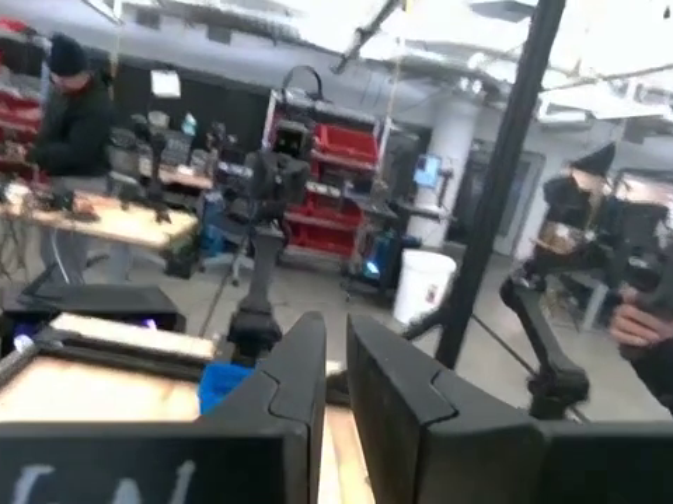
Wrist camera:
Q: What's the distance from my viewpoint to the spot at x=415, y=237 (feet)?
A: Approximately 14.4 feet
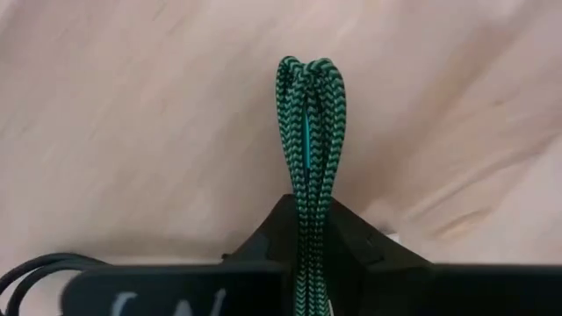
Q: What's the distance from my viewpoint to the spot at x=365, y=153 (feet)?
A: Approximately 0.4 feet
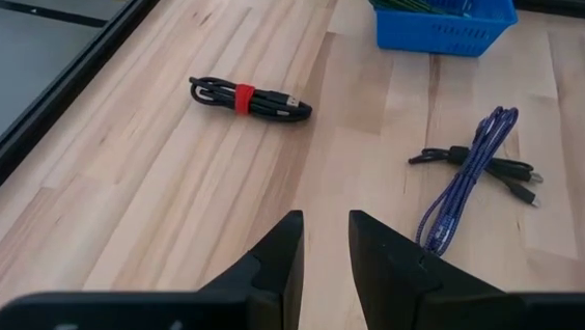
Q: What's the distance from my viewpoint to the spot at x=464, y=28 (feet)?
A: Approximately 1.2 feet
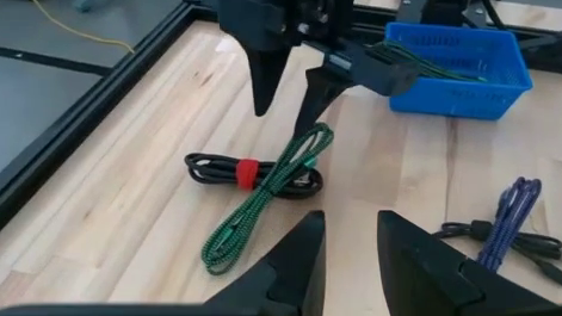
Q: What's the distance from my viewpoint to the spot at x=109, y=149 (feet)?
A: Approximately 1.4 feet
